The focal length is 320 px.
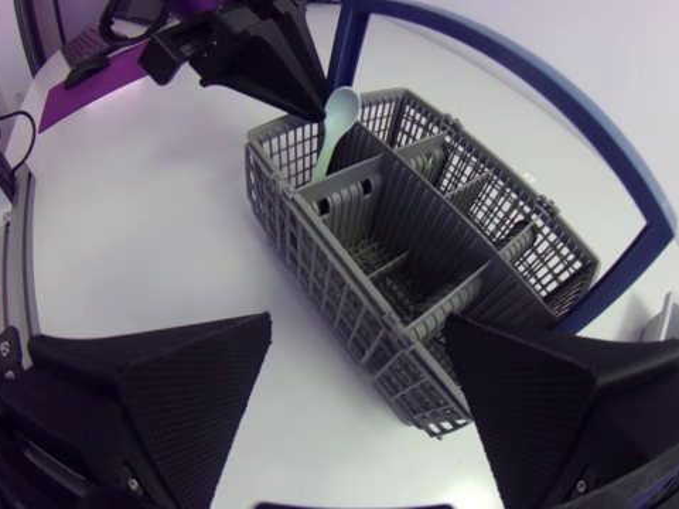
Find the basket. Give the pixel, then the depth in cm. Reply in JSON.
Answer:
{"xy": [418, 242], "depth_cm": 22.1}

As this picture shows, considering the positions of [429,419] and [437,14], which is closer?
[437,14]

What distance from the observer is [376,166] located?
0.715ft

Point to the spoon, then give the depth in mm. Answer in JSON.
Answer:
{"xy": [335, 120], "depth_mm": 205}

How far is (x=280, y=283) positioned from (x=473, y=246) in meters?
0.165

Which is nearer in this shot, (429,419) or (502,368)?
(502,368)

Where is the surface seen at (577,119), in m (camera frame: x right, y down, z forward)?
(0.083, -0.047, 0.083)

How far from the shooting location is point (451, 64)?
0.576 meters

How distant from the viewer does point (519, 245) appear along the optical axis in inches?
7.43

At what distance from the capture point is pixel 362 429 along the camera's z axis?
0.216m

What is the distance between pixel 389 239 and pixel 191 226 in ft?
0.638

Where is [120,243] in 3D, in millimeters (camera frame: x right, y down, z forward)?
(-227, -8, 278)

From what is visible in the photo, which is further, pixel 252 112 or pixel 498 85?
pixel 498 85

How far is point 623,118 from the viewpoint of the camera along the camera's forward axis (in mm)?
391

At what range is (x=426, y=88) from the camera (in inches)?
19.35

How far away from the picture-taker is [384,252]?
26.2 centimetres

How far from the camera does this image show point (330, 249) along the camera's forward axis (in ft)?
0.561

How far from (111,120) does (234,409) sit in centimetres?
52.1

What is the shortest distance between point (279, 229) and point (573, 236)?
210 millimetres
